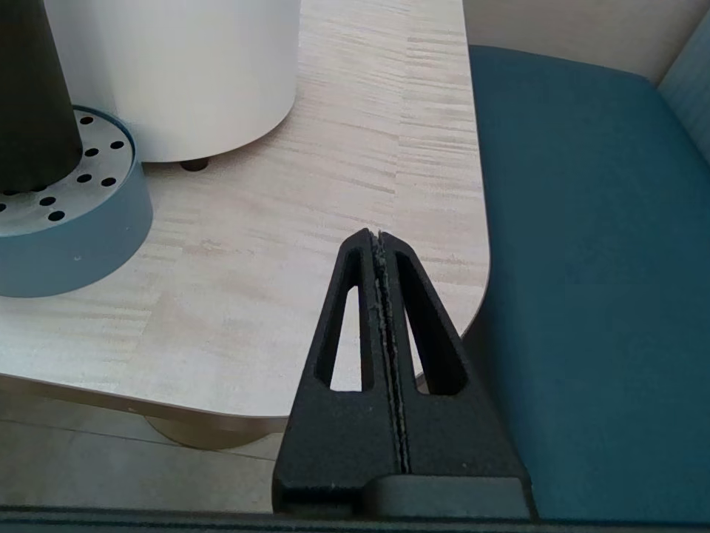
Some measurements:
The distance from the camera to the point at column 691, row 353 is sixty-six centimetres.
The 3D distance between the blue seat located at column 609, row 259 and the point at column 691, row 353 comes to seventeen centimetres.
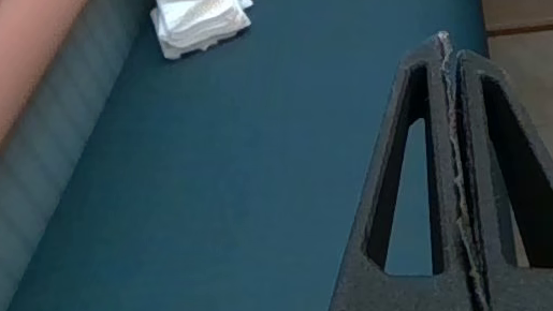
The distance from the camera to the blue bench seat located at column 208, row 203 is eighty-one centimetres.
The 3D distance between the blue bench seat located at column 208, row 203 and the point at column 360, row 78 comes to twenty-four centimetres.
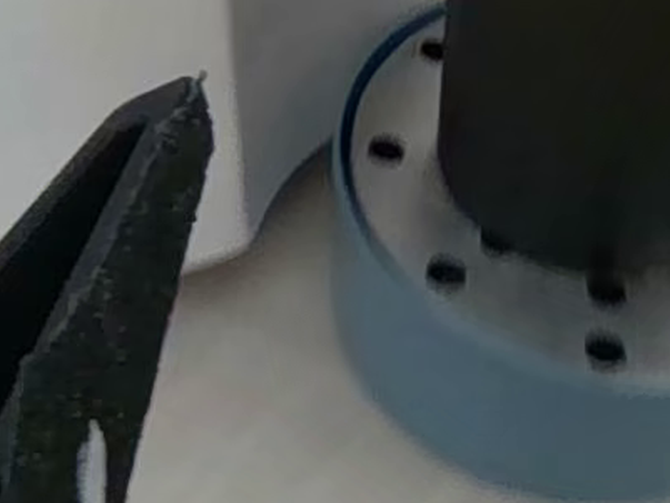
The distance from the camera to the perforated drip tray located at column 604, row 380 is twenty-two centimetres.
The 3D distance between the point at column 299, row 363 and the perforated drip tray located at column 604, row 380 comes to nine centimetres.
